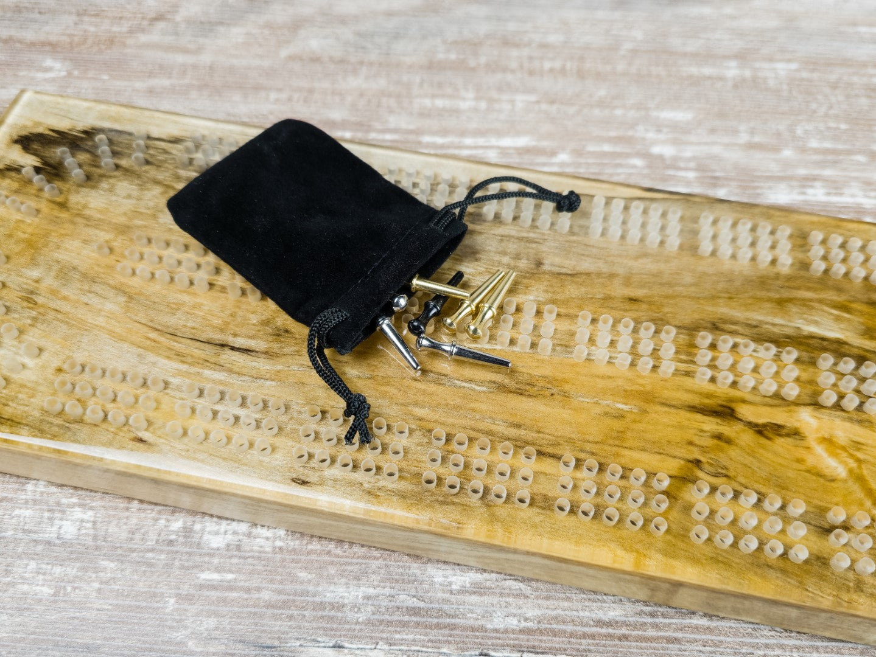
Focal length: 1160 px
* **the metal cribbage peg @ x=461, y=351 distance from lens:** 37.9 cm.
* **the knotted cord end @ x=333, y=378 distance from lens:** 36.3 cm.
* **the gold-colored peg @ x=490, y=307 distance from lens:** 38.7 cm.
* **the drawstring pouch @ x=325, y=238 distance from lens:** 39.1 cm.
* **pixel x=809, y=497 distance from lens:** 36.1 cm.
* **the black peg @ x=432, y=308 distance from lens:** 38.4 cm.
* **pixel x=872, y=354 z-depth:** 39.4 cm.
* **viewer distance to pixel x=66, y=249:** 40.1 cm.
